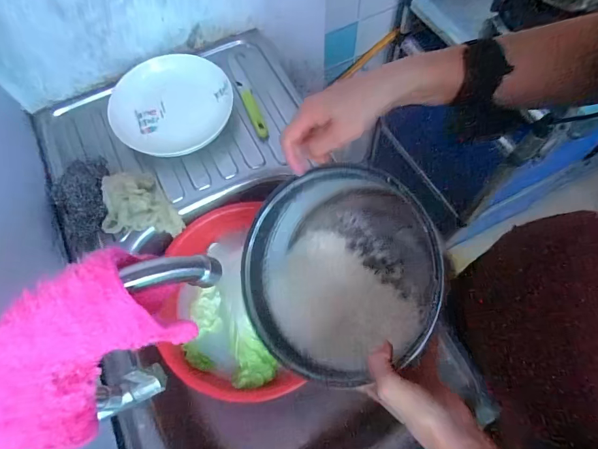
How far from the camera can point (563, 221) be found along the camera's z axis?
1.516 ft

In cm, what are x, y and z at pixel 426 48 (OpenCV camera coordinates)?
(30.0, -41.3, 85.3)

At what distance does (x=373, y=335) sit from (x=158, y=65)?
548mm

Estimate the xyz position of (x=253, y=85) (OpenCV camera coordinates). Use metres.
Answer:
(-0.080, -0.246, 0.642)

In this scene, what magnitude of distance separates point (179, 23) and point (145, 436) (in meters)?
0.625

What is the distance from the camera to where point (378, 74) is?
336mm

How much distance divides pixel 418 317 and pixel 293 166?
235 mm

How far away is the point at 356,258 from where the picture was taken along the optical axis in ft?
1.592

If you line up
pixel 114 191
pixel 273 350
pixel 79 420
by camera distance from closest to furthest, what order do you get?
pixel 79 420, pixel 273 350, pixel 114 191

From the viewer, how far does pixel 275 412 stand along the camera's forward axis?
0.568 m

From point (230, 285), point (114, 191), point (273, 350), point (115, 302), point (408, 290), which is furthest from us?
point (230, 285)

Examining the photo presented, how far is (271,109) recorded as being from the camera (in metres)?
0.622

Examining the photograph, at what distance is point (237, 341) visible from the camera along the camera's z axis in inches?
21.57

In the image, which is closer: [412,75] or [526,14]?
[412,75]

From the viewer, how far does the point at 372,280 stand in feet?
1.539

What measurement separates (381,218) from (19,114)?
0.609 meters

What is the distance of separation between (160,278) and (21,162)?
0.581m

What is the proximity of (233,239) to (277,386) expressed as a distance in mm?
250

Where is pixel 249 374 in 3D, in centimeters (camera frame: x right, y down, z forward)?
(-7.1, 21.4, 51.9)

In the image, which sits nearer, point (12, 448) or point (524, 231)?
point (12, 448)

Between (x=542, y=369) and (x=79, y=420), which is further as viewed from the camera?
(x=542, y=369)

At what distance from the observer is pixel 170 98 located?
24.34 inches

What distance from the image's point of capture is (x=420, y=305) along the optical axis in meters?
0.441
